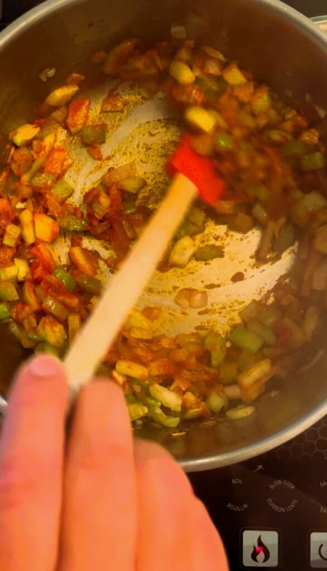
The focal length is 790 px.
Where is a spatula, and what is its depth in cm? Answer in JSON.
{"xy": [142, 261], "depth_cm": 49.7}
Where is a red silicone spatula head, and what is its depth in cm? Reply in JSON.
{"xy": [196, 172], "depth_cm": 52.2}
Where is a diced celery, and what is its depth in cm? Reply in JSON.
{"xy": [27, 227], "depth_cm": 51.1}
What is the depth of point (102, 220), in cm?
53.5
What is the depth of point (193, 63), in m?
0.517
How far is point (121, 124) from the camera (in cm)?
54.9
